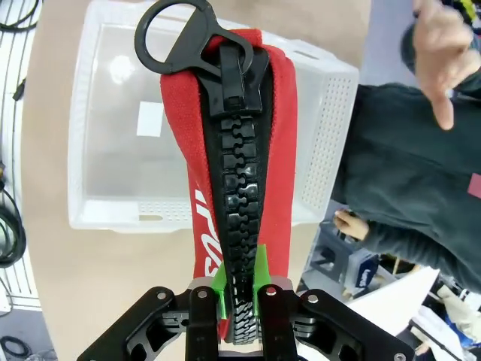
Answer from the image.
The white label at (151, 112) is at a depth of 37.3 centimetres.
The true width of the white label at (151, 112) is 3.5 centimetres.
